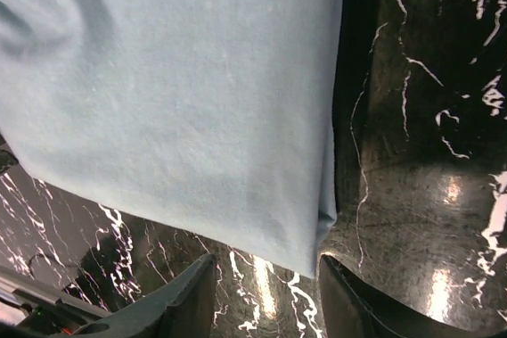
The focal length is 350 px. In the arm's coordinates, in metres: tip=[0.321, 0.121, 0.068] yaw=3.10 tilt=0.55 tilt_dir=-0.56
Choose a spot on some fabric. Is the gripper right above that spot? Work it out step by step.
Fabric: at (175, 111)
Going straight down, the gripper lands at: (299, 219)
Offset right in the picture ~ -0.073 m
Offset up in the picture ~ 0.043 m
Picture right, in the arm's axes = (cos(yaw), sin(yaw)) = (cos(3.10), sin(3.10)) = (-0.999, 0.042)
Picture up, in the arm's axes = (-sin(yaw), cos(yaw)) = (-0.042, -0.999)
Move = offset right * picture right + offset up * picture up = -0.073 * (-0.999, 0.042) + 0.043 * (-0.042, -0.999) = (0.071, -0.046) m
Target = tip + move = (0.321, 0.121) + (0.071, -0.046) = (0.392, 0.075) m
Length of the move = sqrt(0.071**2 + (-0.046)**2) = 0.085 m
Lined up (within 0.02 m)? 0.085 >= 0.02, so no
